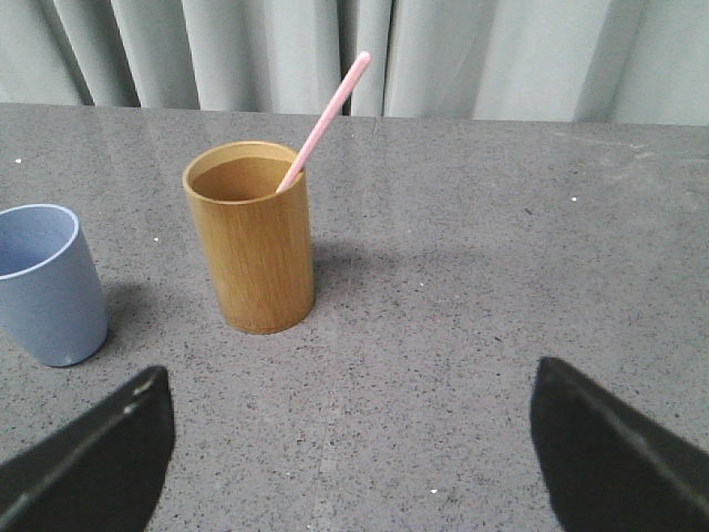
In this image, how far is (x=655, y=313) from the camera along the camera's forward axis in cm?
44.0

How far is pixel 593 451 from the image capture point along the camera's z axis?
90 mm

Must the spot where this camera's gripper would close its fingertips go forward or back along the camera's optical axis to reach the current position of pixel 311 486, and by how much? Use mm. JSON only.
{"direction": "forward", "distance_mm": 222}

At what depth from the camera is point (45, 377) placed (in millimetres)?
403

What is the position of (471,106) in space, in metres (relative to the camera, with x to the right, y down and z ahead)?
(0.157, -0.190, 0.712)

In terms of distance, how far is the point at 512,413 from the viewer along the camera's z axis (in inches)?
14.71

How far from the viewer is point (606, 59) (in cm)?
63.2

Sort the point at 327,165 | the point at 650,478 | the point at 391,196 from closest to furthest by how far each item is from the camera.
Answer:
the point at 650,478 → the point at 391,196 → the point at 327,165

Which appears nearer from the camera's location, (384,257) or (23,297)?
(23,297)

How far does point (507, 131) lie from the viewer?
2.167 feet

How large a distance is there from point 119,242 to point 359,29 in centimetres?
35.8

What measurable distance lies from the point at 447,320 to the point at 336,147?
287 millimetres

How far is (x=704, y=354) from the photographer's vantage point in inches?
16.08

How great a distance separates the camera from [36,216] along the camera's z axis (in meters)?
0.388

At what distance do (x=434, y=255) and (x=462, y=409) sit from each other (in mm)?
160

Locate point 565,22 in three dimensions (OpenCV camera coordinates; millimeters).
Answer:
(236, -253, 604)

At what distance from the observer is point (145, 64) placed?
0.699m

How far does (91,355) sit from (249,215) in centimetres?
18.0

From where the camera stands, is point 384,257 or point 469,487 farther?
point 384,257

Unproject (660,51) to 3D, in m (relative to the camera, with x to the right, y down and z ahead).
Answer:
(0.361, -0.235, 0.641)

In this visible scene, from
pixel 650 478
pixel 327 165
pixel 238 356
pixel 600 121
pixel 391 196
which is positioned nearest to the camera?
pixel 650 478

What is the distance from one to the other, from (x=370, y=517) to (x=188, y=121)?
0.536 m

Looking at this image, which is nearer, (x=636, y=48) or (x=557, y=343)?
(x=557, y=343)

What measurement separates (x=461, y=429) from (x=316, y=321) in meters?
0.139

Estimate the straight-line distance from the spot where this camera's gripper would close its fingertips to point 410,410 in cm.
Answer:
27.4

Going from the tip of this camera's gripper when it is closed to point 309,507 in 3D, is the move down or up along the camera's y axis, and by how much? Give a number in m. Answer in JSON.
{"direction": "down", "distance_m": 0.120}

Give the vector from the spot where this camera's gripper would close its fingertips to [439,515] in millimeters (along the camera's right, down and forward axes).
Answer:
(49, 123, 208)
